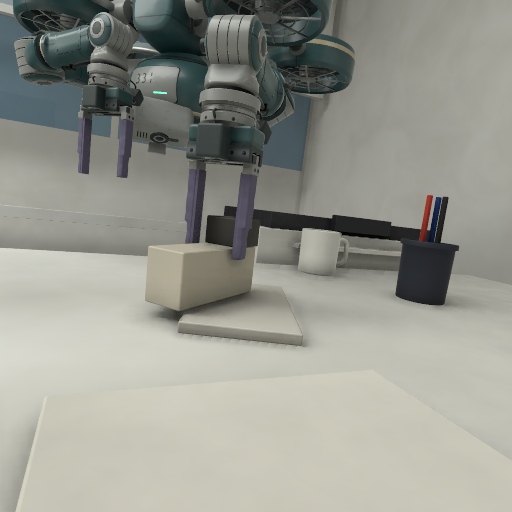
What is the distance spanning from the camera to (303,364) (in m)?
0.314

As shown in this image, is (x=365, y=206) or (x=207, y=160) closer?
(x=207, y=160)

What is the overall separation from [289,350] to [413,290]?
377mm

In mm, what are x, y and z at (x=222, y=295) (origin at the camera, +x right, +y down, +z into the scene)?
(-39, 46, 433)

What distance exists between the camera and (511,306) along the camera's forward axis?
27.90 inches

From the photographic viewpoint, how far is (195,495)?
0.140 meters

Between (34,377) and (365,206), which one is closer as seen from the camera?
(34,377)

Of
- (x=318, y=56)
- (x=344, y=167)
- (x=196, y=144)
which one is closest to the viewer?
(x=196, y=144)

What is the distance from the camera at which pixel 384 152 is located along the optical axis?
2.125 m

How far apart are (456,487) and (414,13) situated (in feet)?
7.920

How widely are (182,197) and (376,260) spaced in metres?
1.851

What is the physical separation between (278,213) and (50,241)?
6.471 feet

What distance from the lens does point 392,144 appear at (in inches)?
81.51

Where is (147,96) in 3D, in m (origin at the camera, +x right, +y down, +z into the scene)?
(-0.237, -0.348, 0.809)

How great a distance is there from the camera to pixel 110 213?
7.999 feet

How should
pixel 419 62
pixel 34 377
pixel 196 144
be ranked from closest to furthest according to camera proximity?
pixel 34 377 → pixel 196 144 → pixel 419 62

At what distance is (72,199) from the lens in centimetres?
233.8

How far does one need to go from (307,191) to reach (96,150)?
151.4cm

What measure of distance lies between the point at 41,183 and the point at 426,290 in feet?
7.669

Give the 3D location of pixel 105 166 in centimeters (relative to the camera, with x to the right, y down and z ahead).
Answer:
(-96.7, -57.5, 238.1)

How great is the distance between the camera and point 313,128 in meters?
2.851

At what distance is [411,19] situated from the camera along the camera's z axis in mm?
1997

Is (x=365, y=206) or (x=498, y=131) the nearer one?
(x=498, y=131)
